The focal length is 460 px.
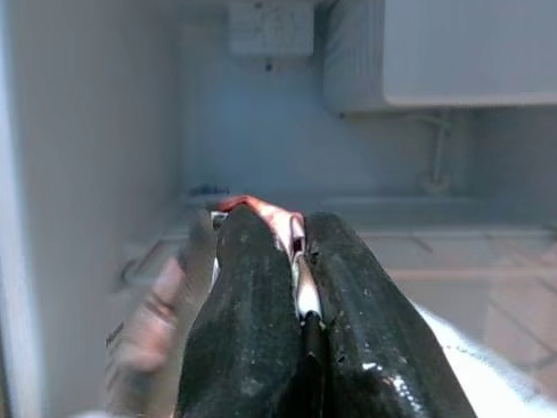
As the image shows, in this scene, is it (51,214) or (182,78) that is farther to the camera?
(182,78)

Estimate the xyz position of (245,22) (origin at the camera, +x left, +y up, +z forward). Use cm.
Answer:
(3.3, 18.6, 45.0)

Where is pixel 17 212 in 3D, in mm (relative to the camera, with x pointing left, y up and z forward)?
(100, -1, 170)

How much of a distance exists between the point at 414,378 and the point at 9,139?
166 mm

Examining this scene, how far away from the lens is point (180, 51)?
1.529ft

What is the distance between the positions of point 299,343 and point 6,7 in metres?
0.17

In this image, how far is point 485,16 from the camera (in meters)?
0.25

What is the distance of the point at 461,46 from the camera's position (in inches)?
9.94

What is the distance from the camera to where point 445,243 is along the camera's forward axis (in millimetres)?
354

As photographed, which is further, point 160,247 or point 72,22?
point 160,247

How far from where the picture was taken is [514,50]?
0.25 meters

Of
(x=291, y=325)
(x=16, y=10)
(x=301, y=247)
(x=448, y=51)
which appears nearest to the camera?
(x=291, y=325)

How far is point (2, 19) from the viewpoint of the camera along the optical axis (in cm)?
15.8

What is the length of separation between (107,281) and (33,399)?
8.0cm

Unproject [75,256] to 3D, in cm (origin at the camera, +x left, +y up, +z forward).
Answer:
(9.7, -2.3, 21.5)

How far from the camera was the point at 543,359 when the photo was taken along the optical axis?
37.0cm

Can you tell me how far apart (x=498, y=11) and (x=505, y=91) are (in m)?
0.04

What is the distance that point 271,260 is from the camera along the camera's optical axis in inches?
2.86

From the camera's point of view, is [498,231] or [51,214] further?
[498,231]

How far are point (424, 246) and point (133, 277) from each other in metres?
0.21

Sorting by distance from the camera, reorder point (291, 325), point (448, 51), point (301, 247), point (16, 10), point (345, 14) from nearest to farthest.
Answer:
point (291, 325) < point (301, 247) < point (16, 10) < point (448, 51) < point (345, 14)

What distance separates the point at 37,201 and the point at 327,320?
0.517 feet

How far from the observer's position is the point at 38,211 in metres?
0.18
